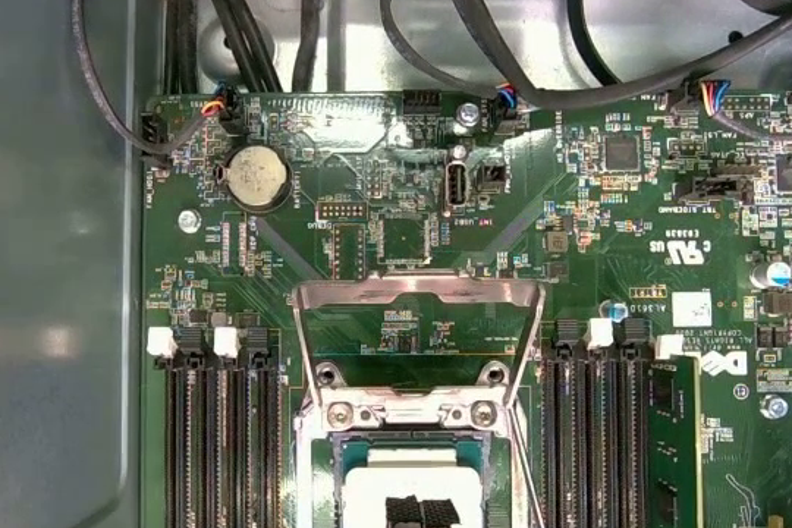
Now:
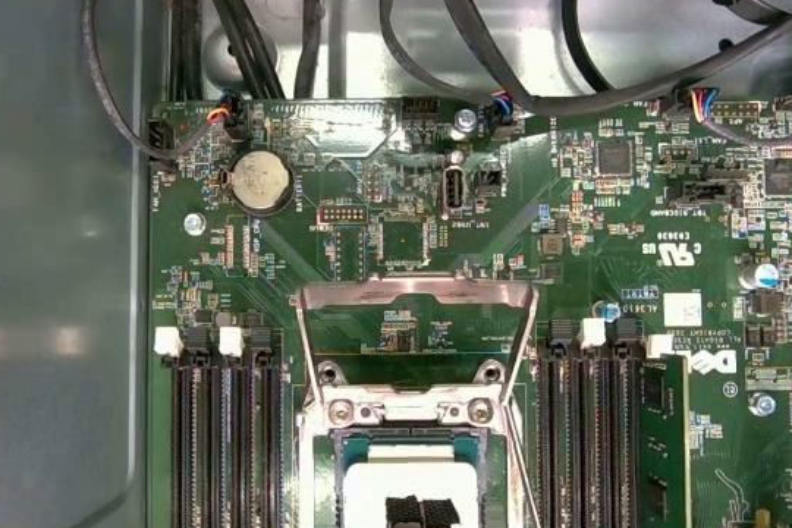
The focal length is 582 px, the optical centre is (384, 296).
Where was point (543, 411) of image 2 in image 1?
[548, 414]
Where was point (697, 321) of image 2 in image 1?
[706, 321]
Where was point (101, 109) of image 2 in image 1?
[92, 101]
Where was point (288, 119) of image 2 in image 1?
[285, 113]
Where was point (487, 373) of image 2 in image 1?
[491, 374]
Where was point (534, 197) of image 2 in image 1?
[539, 193]
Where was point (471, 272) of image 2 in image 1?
[474, 270]
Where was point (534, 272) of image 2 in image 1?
[539, 270]
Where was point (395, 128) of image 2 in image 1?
[395, 122]
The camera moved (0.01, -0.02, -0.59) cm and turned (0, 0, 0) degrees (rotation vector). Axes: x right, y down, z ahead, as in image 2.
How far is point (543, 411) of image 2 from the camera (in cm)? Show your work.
In image 1: (548, 414)
Lens distortion: small
With the camera's turn undone = (548, 414) rotated by (0, 0, 0) degrees = (548, 414)
Parallax in x = 548 - 543 = 5 px, too small to triangulate
Depth ≈ 19.7 cm
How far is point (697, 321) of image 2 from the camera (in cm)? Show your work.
In image 1: (706, 321)
Lens distortion: small
With the camera's turn undone = (706, 321) rotated by (0, 0, 0) degrees = (706, 321)
Parallax in x = 706 - 697 = 9 px, too small to triangulate
Depth ≈ 19.9 cm
